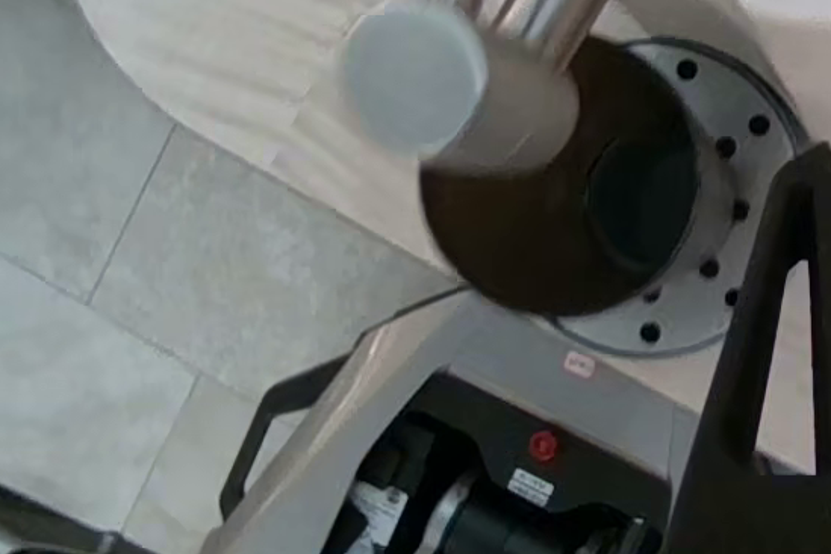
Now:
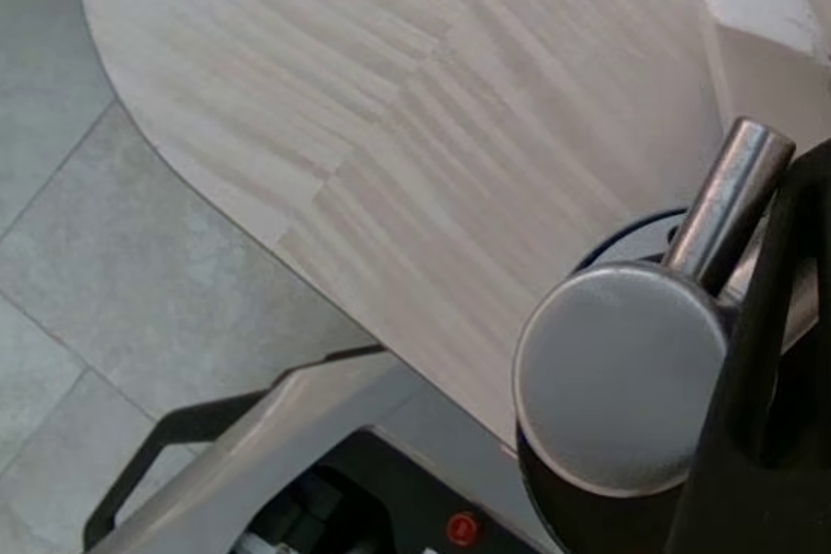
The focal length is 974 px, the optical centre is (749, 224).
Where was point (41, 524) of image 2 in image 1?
[187, 518]
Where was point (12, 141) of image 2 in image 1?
[93, 182]
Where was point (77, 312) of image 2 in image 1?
[181, 325]
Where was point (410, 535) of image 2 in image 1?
[499, 459]
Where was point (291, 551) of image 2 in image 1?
[399, 493]
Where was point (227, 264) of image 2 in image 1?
[301, 257]
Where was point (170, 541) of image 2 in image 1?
[290, 501]
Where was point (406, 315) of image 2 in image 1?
[385, 206]
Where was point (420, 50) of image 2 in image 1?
out of view
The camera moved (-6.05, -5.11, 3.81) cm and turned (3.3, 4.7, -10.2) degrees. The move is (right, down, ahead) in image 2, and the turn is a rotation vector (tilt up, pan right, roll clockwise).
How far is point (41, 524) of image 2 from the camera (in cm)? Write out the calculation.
Match in image 1: (187, 518)
Lens distortion: too large to triangulate
Depth ≈ 121.7 cm
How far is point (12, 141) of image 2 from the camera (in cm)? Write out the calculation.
Match in image 1: (93, 182)
Lens distortion: too large to triangulate
Depth ≈ 126.4 cm
